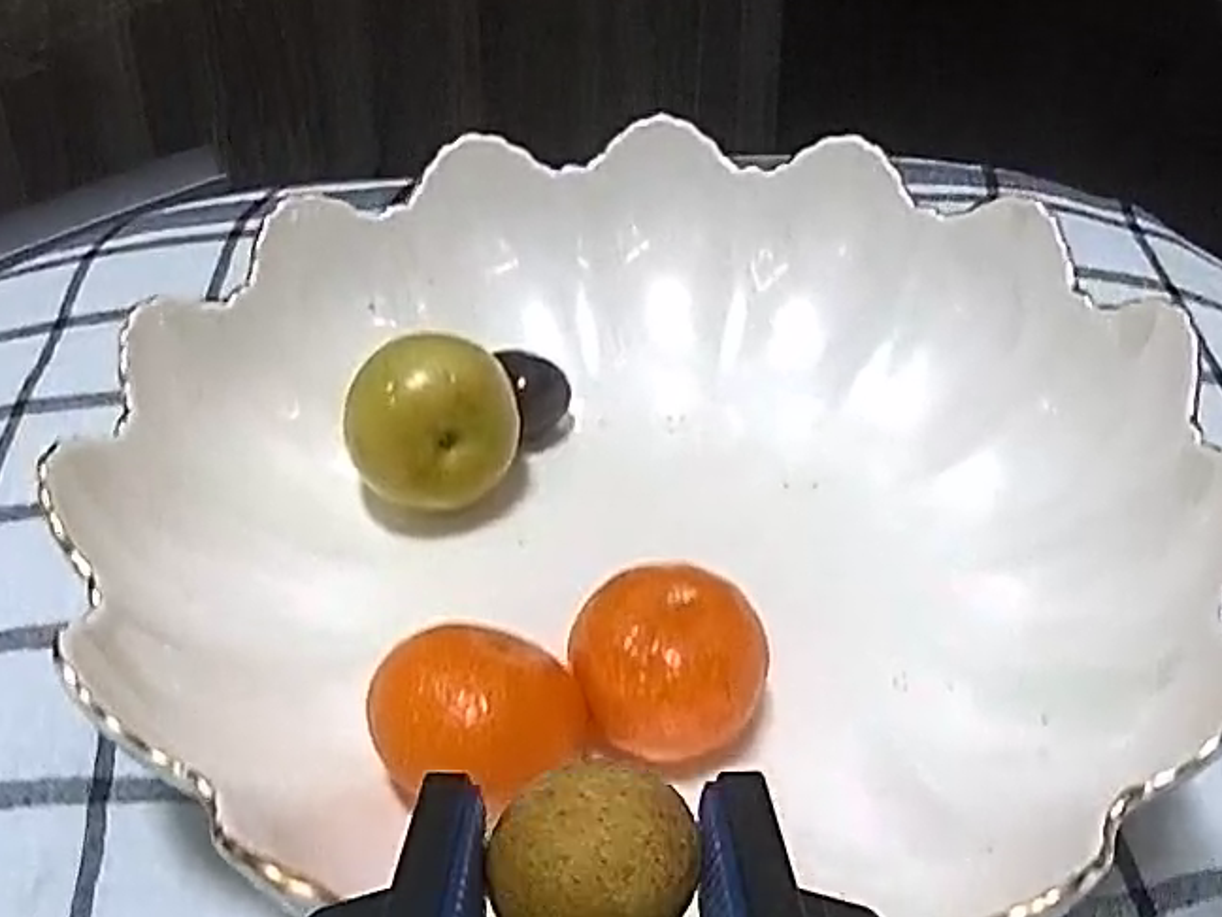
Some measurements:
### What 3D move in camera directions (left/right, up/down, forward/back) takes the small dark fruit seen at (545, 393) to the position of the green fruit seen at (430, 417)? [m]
left 0.028 m, down 0.010 m, back 0.037 m

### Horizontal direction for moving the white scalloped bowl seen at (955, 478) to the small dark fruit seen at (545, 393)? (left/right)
left

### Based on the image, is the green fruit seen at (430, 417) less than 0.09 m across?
yes

